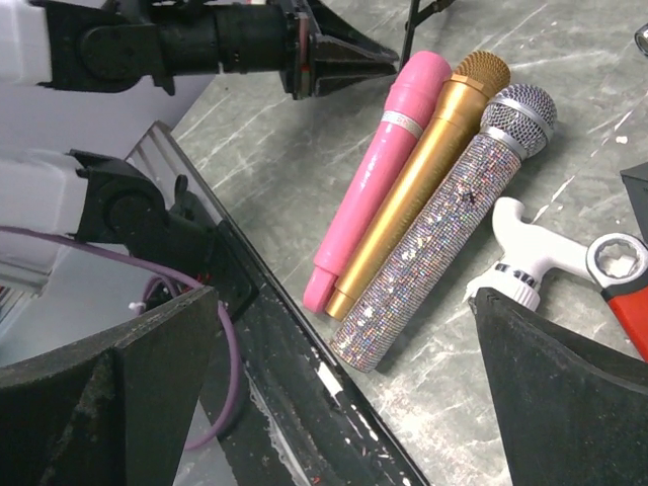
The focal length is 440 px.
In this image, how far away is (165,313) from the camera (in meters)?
0.12

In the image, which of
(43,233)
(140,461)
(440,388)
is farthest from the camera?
(43,233)

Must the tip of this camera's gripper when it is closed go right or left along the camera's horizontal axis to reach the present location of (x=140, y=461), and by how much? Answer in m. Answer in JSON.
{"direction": "left", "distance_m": 0.048}

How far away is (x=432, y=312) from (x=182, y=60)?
28.6cm

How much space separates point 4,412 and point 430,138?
311 millimetres

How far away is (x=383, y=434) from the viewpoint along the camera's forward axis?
1.002 ft

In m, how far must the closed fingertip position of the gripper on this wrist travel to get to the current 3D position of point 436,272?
0.17

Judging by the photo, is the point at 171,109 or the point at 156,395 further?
the point at 171,109

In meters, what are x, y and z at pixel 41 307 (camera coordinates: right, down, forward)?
(-0.413, 0.094, 0.677)

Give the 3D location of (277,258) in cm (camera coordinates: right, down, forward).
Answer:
(-4.3, 1.5, 43.0)

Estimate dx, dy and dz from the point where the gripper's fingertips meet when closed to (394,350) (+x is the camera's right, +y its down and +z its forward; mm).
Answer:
(45, 62, 174)

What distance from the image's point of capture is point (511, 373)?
109mm

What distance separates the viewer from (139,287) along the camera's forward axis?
0.55 m

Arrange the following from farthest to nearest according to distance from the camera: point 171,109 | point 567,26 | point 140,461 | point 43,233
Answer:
point 171,109 > point 43,233 > point 567,26 > point 140,461

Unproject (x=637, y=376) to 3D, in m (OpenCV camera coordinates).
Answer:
(0.053, 0.023, 0.070)

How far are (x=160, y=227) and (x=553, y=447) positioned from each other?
1.258 feet

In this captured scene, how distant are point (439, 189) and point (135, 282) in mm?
411

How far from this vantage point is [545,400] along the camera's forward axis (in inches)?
3.47

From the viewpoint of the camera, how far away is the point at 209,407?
405 mm

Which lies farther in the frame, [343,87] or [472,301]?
[343,87]

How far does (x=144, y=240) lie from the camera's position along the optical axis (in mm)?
405

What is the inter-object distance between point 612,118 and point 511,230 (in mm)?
111

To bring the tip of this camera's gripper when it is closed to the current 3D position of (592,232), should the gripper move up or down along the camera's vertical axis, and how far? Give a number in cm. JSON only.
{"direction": "up", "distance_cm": 2.5}

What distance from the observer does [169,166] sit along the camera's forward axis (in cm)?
61.3

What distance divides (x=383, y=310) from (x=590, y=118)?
0.662ft

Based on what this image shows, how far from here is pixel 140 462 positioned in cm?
10.2

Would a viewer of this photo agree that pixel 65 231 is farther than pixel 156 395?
Yes
